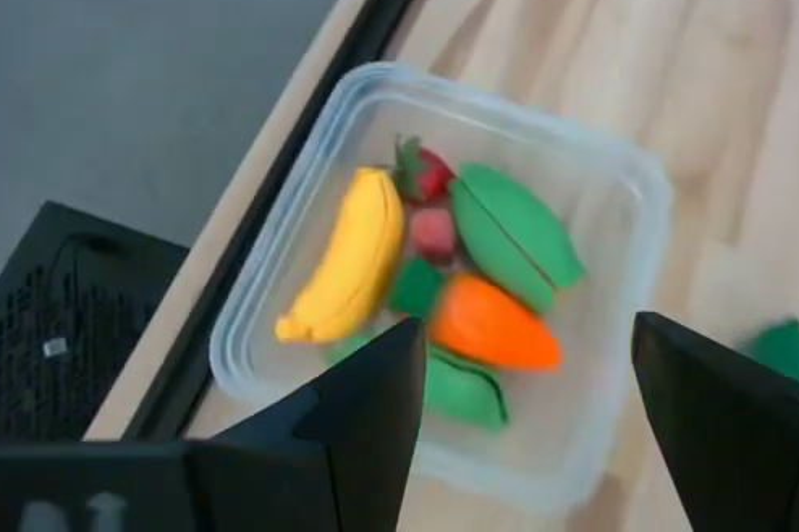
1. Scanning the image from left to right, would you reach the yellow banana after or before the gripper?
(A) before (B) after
(A) before
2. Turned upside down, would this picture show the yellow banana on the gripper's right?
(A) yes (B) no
(A) yes
